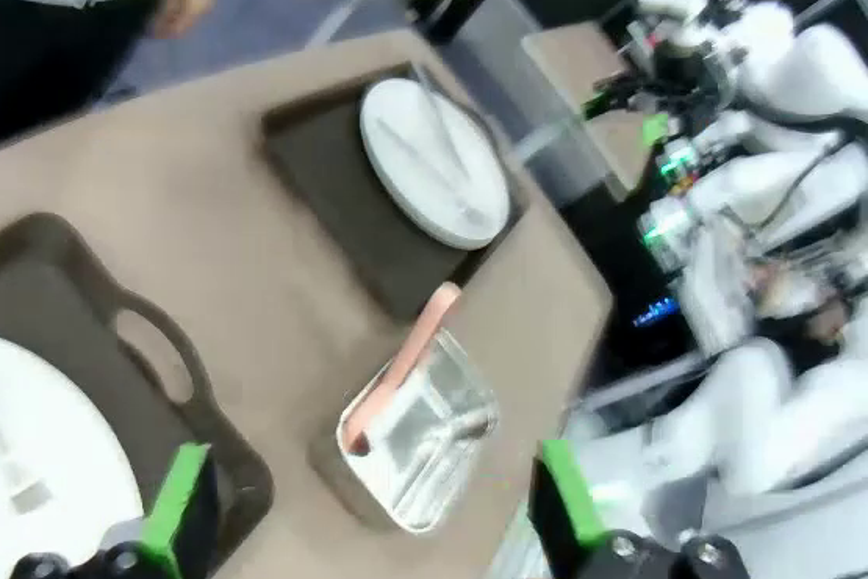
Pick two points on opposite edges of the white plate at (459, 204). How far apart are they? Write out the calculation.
Physical size: about 26.4 cm
Opposite edges: (367, 94), (501, 228)
Size in pixels = sqrt((501 - 367)^2 + (228 - 94)^2) = 190 px
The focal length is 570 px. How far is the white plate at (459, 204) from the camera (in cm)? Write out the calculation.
Distance = focal length * physical size / size in pixels = 570 * 26.4 / 190 = 79.2 cm
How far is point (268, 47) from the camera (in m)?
2.033
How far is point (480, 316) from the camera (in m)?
0.697
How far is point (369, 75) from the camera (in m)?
0.756
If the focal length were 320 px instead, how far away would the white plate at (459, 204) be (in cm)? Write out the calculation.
Distance = focal length * physical size / size in pixels = 320 * 26.4 / 190 = 44.5 cm
